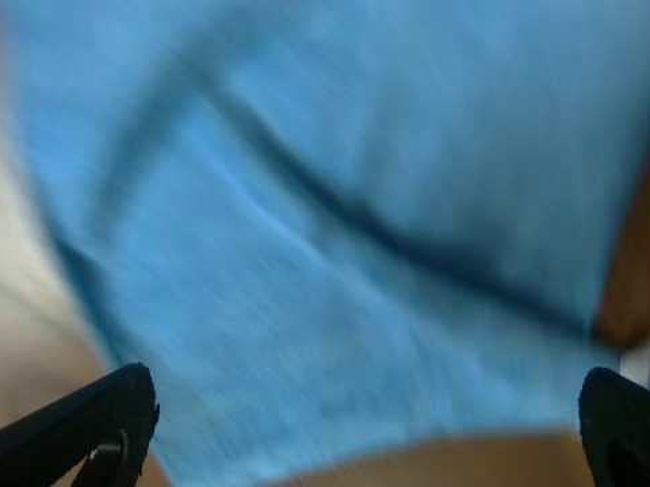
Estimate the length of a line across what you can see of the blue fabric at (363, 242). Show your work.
Real size: about 27.9 cm
Opposite edges: (54, 242), (614, 242)
Size in pixels = 614 - 54 = 560 px
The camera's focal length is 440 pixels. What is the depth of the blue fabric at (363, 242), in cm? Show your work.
Depth = focal length * real size / size in pixels = 440 * 27.9 / 560 = 21.9 cm
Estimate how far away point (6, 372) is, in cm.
22.7
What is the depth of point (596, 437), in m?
0.086
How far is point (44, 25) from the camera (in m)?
0.185
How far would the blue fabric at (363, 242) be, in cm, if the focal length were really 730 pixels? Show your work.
Depth = focal length * real size / size in pixels = 730 * 27.9 / 560 = 36.4 cm
